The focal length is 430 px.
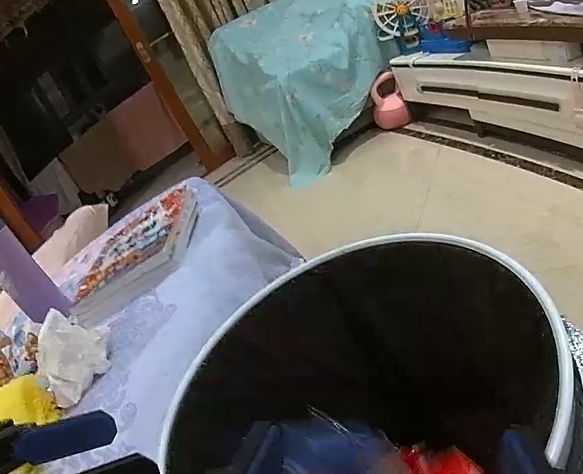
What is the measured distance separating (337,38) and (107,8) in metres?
2.339

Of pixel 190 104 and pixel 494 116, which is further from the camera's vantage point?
pixel 190 104

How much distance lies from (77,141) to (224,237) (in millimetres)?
3656

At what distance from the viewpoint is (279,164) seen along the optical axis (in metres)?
2.198

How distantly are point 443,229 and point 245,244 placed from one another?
0.812 m

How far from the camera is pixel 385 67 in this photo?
1765 mm

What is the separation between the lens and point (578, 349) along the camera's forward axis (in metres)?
0.398

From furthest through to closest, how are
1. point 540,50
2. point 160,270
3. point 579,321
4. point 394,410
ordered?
point 540,50
point 579,321
point 160,270
point 394,410

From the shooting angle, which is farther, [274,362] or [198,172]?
[198,172]

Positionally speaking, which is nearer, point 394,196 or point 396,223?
point 396,223

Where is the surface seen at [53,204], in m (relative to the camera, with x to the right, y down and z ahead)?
(-2.085, -0.372, 3.284)

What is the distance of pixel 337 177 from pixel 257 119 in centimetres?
67.4

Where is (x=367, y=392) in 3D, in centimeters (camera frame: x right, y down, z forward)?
(5.1, 10.7, 27.5)

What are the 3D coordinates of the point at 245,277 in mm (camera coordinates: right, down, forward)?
(-42, 35, 385)

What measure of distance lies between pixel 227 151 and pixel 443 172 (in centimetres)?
178.8

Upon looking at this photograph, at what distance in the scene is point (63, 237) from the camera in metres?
2.006

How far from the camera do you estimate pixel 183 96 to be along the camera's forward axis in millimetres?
2704

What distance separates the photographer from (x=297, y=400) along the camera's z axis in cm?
26.2

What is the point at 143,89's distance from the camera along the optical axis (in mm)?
3421

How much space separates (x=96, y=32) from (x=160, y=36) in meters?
0.997

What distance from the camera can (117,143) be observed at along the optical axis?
11.661 feet

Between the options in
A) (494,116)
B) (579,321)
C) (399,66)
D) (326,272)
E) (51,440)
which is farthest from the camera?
(399,66)

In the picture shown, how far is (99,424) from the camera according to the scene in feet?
0.620
